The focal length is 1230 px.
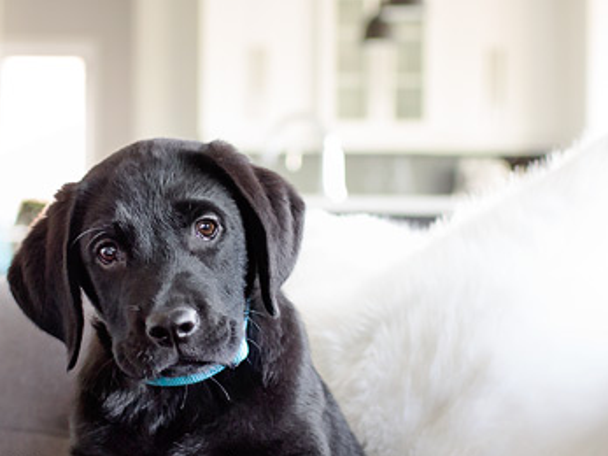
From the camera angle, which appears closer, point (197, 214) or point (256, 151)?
point (197, 214)

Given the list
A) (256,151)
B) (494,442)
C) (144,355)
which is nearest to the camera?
(144,355)

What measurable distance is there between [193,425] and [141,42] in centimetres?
833

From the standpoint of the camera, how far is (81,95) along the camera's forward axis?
36.6 ft

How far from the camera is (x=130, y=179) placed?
4.26 ft

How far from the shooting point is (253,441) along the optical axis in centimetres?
128

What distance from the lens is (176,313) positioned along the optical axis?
119cm

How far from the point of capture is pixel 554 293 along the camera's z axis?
1477 millimetres

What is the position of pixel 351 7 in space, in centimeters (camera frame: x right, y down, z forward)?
(31, -150, 849)

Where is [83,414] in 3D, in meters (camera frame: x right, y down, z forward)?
(-0.24, 0.21, 1.34)

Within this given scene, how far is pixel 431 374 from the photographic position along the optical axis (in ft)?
4.91

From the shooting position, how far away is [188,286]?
123 cm

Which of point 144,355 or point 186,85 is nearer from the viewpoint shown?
point 144,355

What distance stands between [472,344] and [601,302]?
156mm

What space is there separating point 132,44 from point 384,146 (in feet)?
11.1

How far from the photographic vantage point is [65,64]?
11.3 m

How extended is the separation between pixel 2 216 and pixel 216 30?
2255 millimetres

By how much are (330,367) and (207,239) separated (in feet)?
1.15

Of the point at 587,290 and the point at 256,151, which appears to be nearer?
the point at 587,290

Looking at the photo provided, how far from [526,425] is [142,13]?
27.1 ft

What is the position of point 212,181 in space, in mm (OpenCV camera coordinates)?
(-99, -50, 1328)

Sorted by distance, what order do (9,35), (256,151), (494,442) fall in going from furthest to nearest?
(9,35)
(256,151)
(494,442)

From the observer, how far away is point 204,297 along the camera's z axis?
123cm
